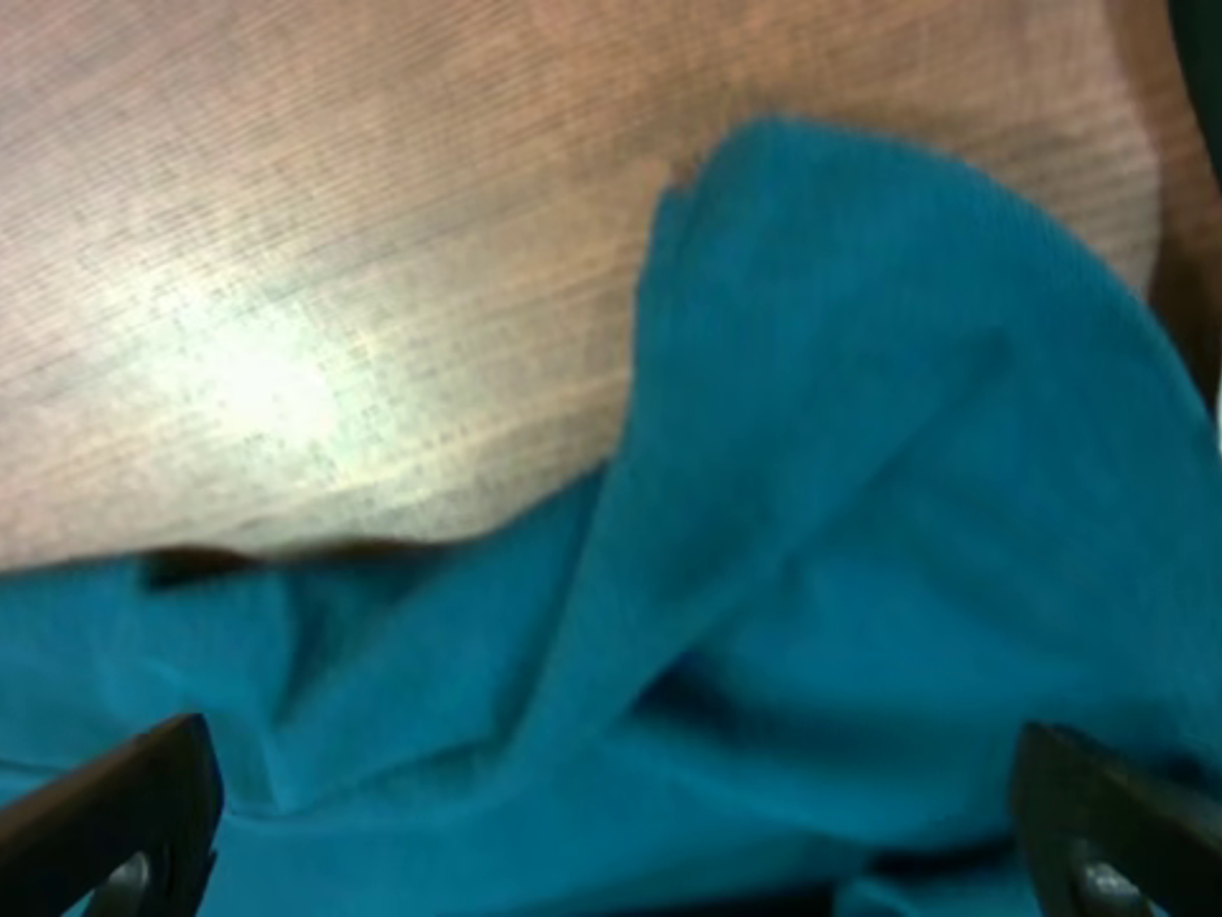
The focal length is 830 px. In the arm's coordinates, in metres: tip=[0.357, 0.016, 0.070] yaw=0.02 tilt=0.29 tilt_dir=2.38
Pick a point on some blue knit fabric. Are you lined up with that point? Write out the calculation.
Blue knit fabric: pixel (675, 699)
Where the gripper would land: (696, 583)
Offset right in the image ≈ -0.007 m
Offset up in the image ≈ -0.034 m
Image right, in the arm's axes = (cos(yaw), sin(yaw)) = (cos(0.02), sin(0.02)) = (1.000, 0.020)
Image up, in the arm's axes = (-sin(yaw), cos(yaw)) = (-0.020, 1.000)
Move = offset right × image right + offset up × image up = -0.007 × (1.000, 0.020) + (-0.034) × (-0.020, 1.000) = (-0.006, -0.034) m
New position = tip + move = (0.357, 0.016) + (-0.006, -0.034) = (0.351, -0.018) m
Distance to move = √((-0.006)² + (-0.034)²) = 0.035 m
Lined up (within 0.02 m)? 0.035 ≥ 0.02, so no
